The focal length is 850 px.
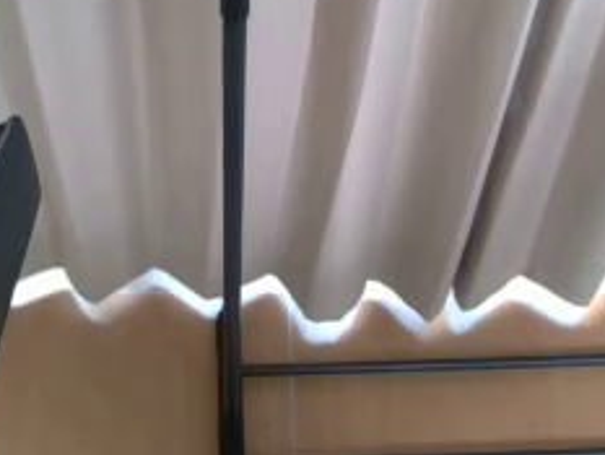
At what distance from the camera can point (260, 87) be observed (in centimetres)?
111.4

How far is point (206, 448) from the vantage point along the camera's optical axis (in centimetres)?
131.7

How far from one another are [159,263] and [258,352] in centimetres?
22.5

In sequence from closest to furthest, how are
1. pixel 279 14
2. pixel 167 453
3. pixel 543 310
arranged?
pixel 279 14 → pixel 167 453 → pixel 543 310

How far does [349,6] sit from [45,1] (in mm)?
361

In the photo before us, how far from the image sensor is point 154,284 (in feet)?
4.893

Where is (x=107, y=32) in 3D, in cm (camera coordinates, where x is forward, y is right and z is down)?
(106.2, -24.7, -24.8)

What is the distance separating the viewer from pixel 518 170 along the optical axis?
3.920ft

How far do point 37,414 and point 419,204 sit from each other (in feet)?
2.223

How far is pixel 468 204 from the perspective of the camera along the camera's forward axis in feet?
4.061

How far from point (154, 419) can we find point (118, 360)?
130 mm

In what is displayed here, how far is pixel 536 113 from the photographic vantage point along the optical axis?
3.654 ft

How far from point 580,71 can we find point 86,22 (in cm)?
64.3

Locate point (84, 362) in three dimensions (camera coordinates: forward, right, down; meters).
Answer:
(1.406, -0.358, 0.219)

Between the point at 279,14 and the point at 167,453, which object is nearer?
the point at 279,14

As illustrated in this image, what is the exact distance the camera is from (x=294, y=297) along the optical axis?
1.454m

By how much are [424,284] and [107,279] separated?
1.736ft

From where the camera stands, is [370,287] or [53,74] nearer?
[53,74]

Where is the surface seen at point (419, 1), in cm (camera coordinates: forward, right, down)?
(103.8, 14.4, -28.0)

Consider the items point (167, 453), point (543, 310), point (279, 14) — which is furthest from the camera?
point (543, 310)

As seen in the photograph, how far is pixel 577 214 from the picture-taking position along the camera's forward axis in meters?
1.335

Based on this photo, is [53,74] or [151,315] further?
[151,315]

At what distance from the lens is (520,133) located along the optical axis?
1136 mm
